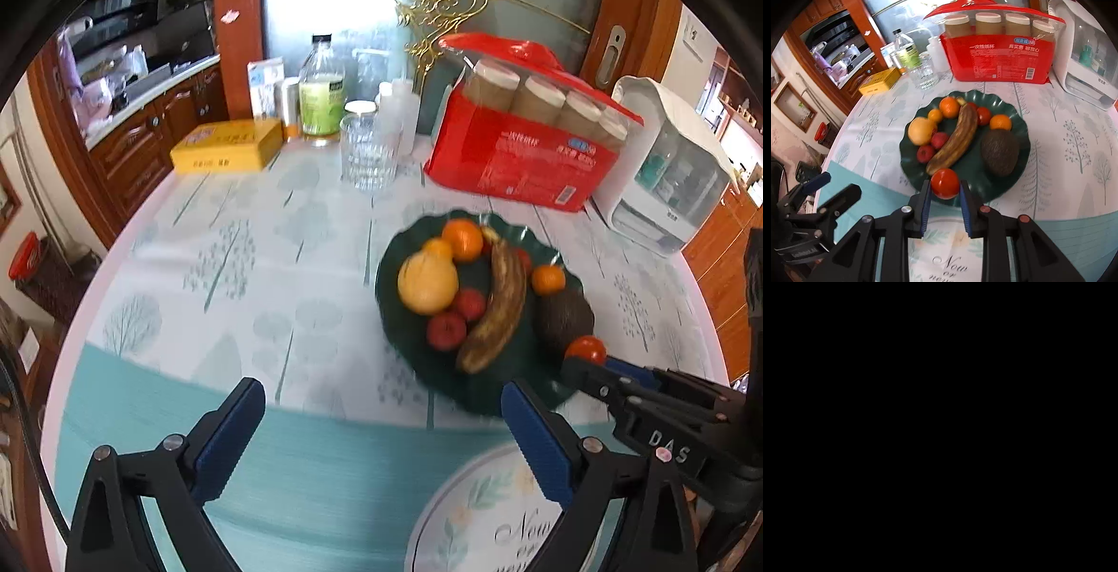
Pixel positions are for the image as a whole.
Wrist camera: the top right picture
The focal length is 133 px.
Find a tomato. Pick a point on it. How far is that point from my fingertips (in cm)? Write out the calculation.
Where the fingertips would meet: pixel (946, 185), depth ≈ 12.9 cm
Tomato: pixel (945, 183), depth ≈ 10.9 cm
Forward = object depth - fingertip depth = 10.9 - 12.9 = -2.0 cm
Right of the fingertips ≈ -0.1 cm
Down from the fingertips ≈ -0.8 cm
Total distance = √(forward² + right² + down²) = √((-2.0)² + (-0.1)² + (-0.8)²) = 2.2 cm
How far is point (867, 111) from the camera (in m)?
0.418
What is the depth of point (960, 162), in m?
0.230
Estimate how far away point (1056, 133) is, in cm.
20.6
